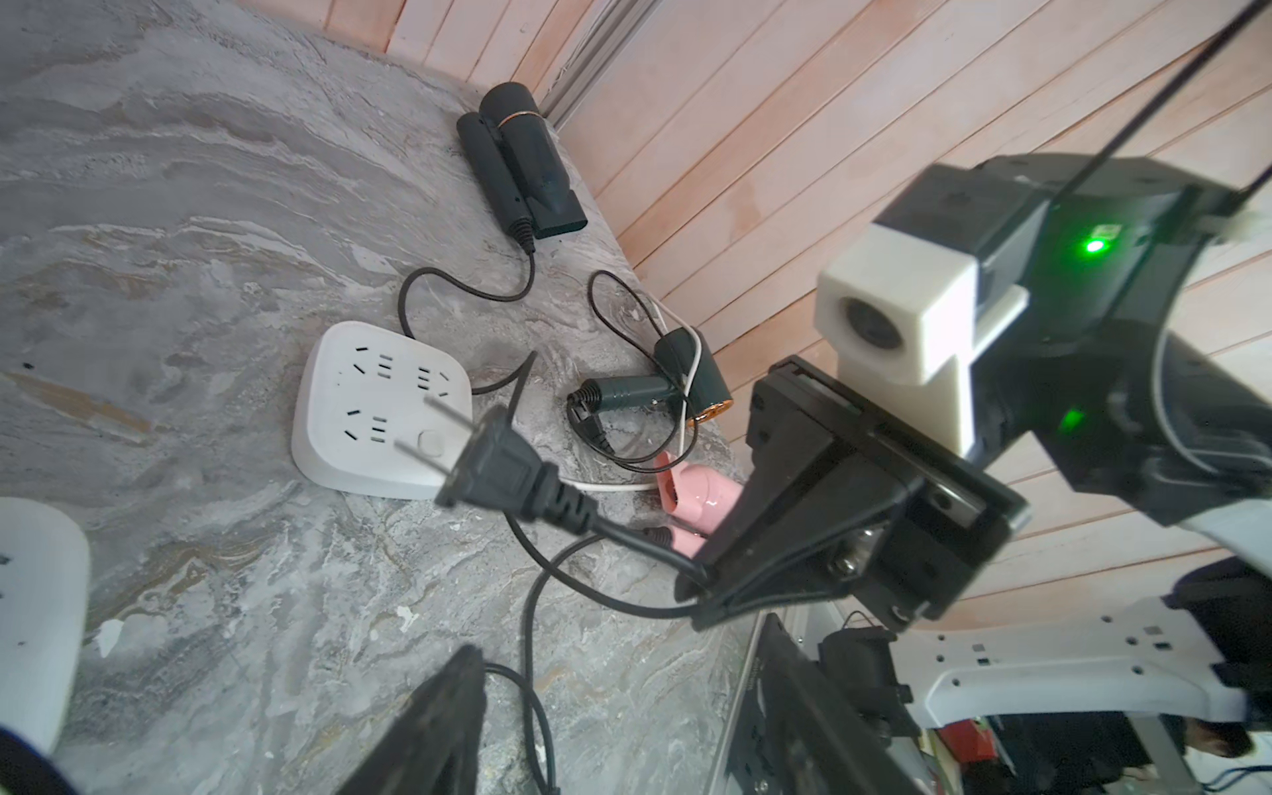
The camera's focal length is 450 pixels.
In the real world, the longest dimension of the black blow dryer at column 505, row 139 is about 6.3 inches.
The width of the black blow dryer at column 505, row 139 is 3.7 inches.
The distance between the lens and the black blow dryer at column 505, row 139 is 18.8 inches.
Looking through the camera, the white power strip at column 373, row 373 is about 10.6 inches away.
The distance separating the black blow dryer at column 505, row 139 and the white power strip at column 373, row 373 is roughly 12.9 inches.
